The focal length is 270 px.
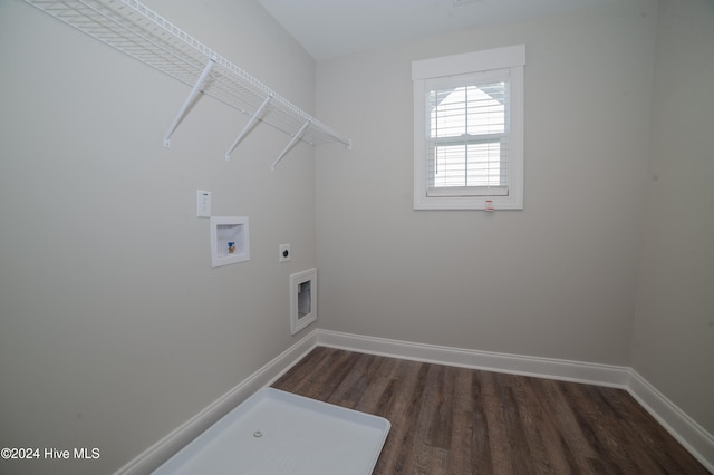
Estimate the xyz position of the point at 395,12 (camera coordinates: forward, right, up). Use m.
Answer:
(1.83, 0.26, 1.52)

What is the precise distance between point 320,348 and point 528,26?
2938 millimetres

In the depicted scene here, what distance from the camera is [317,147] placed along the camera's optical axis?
7.89 ft

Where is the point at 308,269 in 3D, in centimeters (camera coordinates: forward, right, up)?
(237, -42, -28)

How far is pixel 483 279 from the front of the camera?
2.05m

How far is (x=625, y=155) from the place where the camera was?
5.75 ft

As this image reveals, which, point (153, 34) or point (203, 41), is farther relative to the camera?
point (203, 41)

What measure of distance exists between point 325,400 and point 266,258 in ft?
3.26

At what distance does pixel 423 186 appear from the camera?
2145mm

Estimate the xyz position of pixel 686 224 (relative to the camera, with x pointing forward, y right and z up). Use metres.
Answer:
(1.41, 1.72, 0.07)

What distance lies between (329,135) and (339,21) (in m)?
0.76

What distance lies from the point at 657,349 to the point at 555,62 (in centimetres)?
191

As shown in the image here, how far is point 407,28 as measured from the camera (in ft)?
6.51

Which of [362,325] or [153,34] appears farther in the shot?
[362,325]

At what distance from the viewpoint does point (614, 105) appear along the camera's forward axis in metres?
1.75

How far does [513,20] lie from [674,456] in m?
2.65

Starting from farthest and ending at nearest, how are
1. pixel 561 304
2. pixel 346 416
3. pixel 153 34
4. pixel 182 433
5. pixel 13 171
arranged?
pixel 561 304
pixel 346 416
pixel 182 433
pixel 153 34
pixel 13 171

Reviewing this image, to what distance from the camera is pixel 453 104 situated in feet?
6.77

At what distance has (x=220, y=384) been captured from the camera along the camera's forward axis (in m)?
1.52

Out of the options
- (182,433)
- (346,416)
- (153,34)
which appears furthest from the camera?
(346,416)

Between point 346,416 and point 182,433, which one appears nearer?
point 182,433

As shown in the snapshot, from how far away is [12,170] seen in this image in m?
0.80

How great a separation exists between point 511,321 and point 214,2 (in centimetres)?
271
